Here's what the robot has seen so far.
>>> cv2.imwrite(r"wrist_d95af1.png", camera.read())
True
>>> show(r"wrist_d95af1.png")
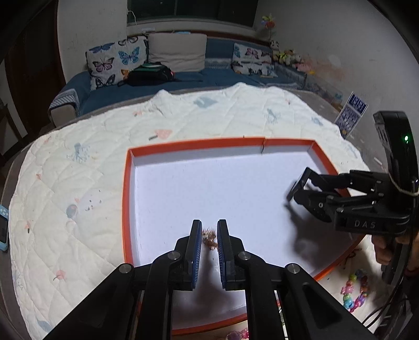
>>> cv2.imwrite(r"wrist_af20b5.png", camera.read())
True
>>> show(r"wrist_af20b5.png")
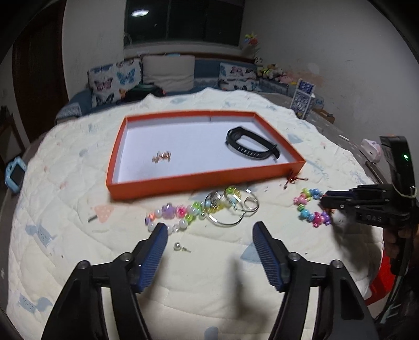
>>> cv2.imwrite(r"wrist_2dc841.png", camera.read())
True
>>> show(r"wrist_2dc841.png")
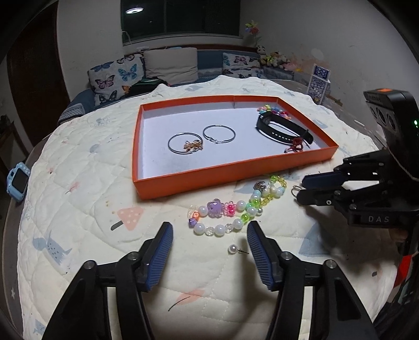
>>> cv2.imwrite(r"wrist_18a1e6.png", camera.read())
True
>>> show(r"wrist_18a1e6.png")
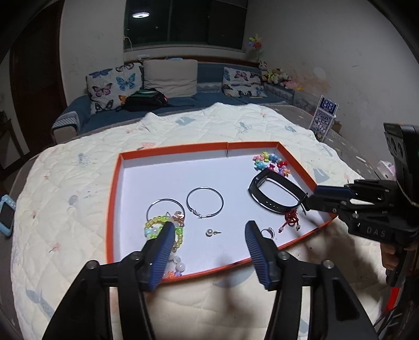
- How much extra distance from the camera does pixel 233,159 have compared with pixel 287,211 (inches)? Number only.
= 3.1
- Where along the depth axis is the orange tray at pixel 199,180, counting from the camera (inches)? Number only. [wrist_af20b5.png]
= 7.7
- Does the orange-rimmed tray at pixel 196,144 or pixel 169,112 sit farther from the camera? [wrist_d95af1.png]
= pixel 169,112
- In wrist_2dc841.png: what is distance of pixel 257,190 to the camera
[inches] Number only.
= 6.6
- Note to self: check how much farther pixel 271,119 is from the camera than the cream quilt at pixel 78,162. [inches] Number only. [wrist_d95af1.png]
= 4.4
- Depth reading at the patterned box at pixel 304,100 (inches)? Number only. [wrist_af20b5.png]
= 16.5
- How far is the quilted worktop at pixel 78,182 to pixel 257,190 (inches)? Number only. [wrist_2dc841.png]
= 9.3
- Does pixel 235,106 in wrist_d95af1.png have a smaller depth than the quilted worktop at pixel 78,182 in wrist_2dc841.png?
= no
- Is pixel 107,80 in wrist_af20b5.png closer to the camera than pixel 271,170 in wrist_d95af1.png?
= no
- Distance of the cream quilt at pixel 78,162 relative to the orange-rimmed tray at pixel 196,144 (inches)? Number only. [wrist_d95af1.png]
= 7.3
